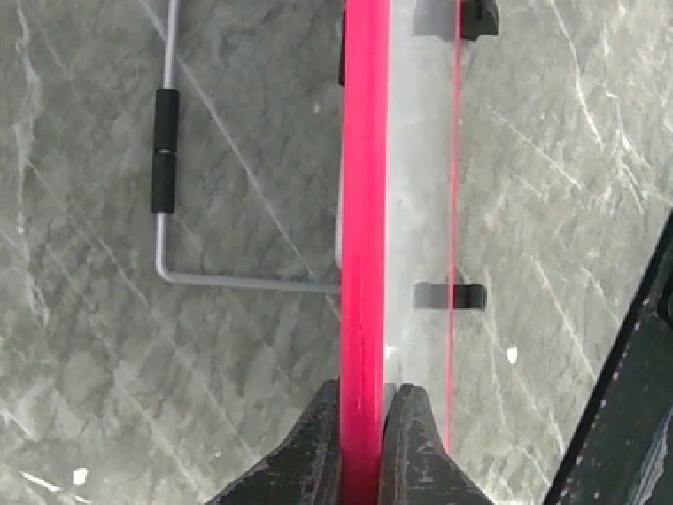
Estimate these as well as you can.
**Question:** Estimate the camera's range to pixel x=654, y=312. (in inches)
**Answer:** The camera is 20 in from pixel x=654, y=312.

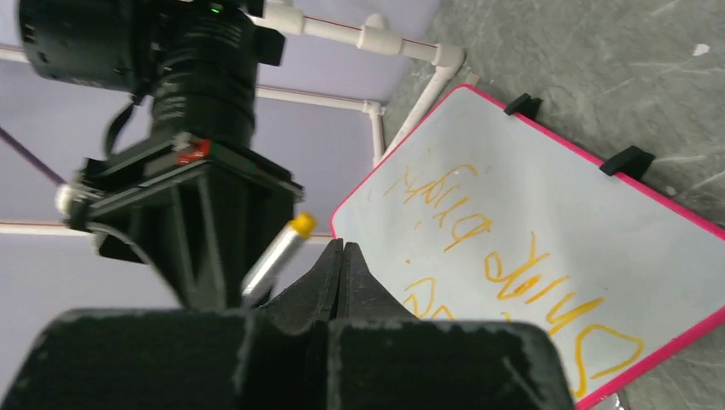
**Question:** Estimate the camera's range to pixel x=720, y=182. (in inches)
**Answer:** The camera is 10 in from pixel x=720, y=182.

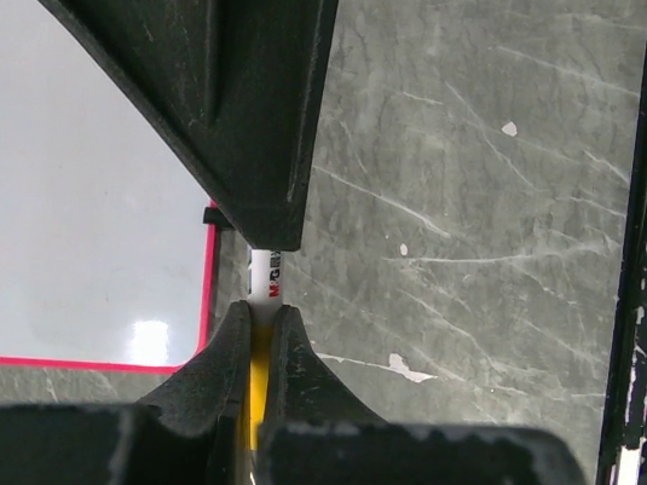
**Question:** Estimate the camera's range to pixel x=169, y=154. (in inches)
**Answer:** The camera is 16 in from pixel x=169, y=154.

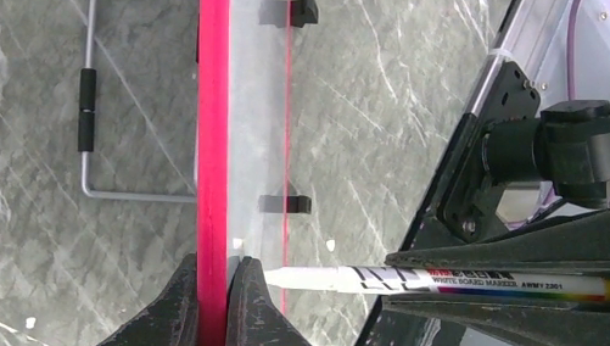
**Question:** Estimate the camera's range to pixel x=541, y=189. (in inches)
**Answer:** The camera is 24 in from pixel x=541, y=189.

